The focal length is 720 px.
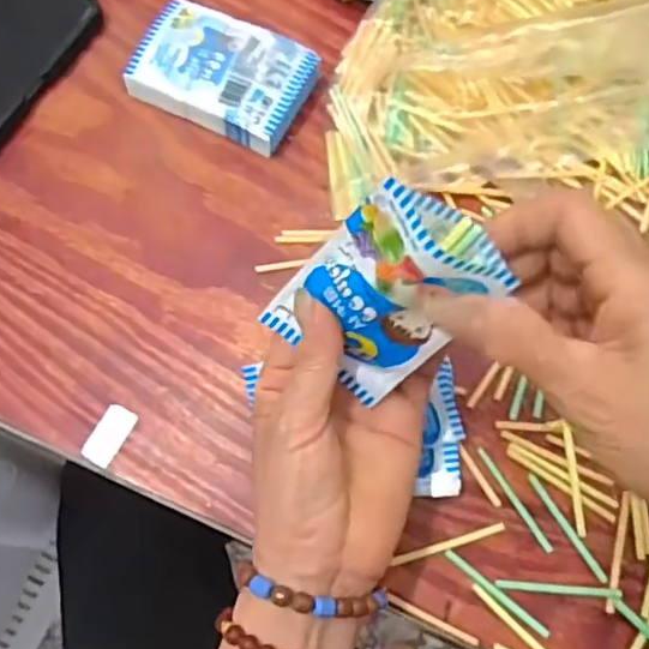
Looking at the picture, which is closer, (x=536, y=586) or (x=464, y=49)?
(x=536, y=586)

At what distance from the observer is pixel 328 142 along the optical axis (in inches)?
17.70

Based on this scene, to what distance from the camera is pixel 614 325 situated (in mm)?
233

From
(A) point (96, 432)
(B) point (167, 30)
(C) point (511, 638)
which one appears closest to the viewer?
(C) point (511, 638)

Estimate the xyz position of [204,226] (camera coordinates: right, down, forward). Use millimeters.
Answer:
(-73, -60, 436)

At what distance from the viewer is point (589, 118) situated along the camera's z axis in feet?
1.456

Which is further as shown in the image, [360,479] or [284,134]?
[284,134]

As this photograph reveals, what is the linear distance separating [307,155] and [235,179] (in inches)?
1.91

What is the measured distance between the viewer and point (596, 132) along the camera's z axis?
1.460 feet

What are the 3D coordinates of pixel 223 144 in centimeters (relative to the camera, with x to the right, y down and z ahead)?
(-6.3, -11.3, 45.1)

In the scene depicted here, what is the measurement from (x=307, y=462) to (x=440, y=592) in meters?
0.129

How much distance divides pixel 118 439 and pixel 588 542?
255 millimetres

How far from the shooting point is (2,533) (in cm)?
47.9

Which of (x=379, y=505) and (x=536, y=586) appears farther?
(x=536, y=586)

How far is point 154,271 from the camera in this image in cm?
42.8

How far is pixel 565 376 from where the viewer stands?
0.772ft

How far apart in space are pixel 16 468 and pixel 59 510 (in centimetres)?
9.9

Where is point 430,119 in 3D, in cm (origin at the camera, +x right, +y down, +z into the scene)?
(6.5, -12.7, 44.4)

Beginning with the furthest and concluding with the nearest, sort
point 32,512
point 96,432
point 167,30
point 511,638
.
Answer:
1. point 32,512
2. point 167,30
3. point 96,432
4. point 511,638

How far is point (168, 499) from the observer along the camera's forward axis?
38.5cm

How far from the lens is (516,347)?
241mm

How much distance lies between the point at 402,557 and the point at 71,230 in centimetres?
26.9

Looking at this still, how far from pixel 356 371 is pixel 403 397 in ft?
0.089
